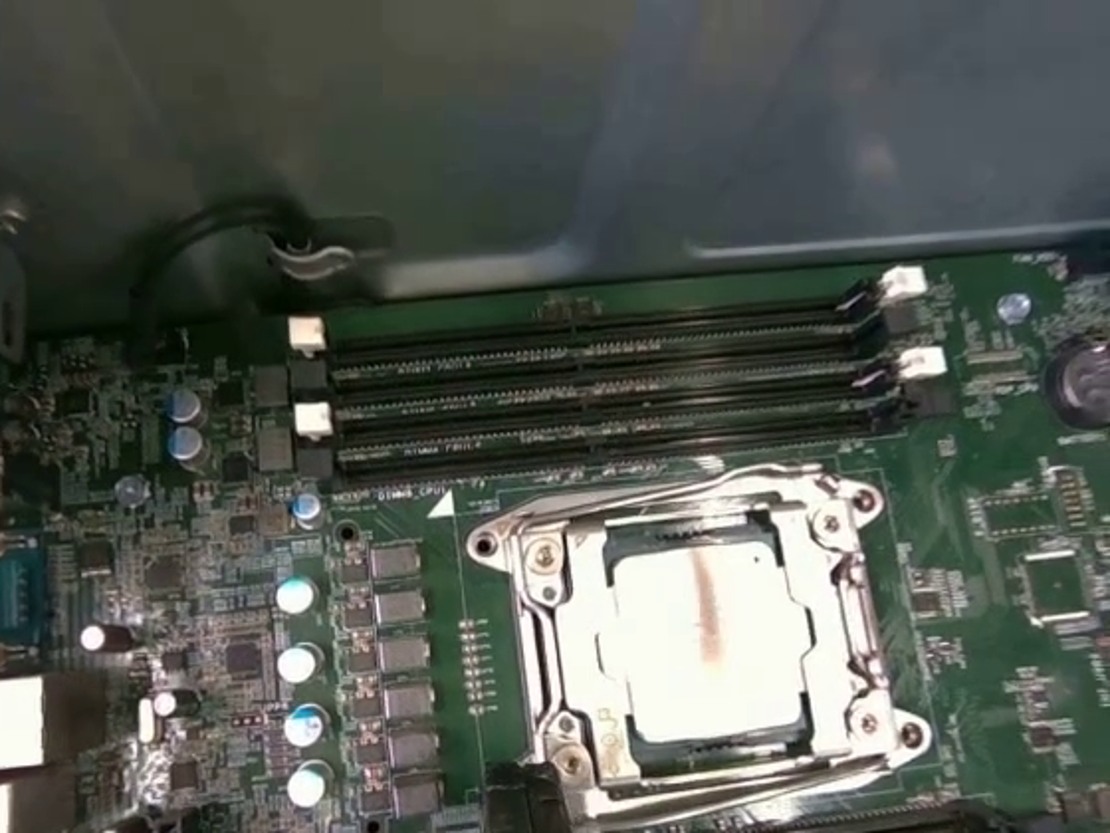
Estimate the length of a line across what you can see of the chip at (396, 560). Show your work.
Real size ≈ 1.1 cm
Edges: (372, 564), (419, 557)
Size in pixels = √((419 - 372)² + (564 - 557)²) = 48 px
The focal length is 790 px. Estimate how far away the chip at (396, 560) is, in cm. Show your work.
Distance from the camera = focal length · real size / size in pixels = 790 · 1.1 / 48 = 18.1 cm
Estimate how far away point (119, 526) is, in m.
0.183
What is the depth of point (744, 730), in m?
0.174
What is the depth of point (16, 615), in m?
0.172
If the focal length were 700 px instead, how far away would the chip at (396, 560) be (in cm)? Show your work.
Distance from the camera = focal length · real size / size in pixels = 700 · 1.1 / 48 = 16.0 cm
